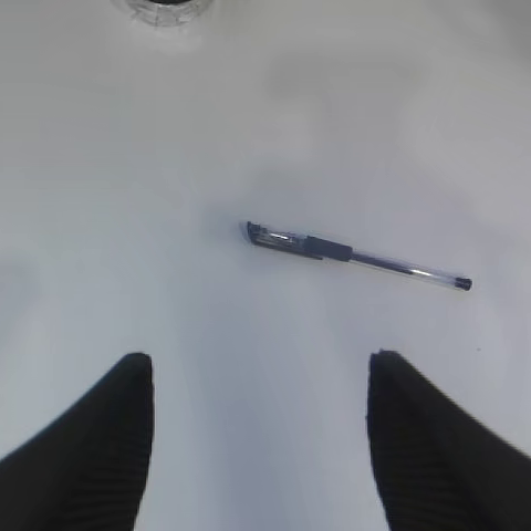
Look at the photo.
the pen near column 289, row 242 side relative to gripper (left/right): Right
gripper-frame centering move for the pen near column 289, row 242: Right by 0.8 in, down by 1.8 in
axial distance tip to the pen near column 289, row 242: 8.4 in
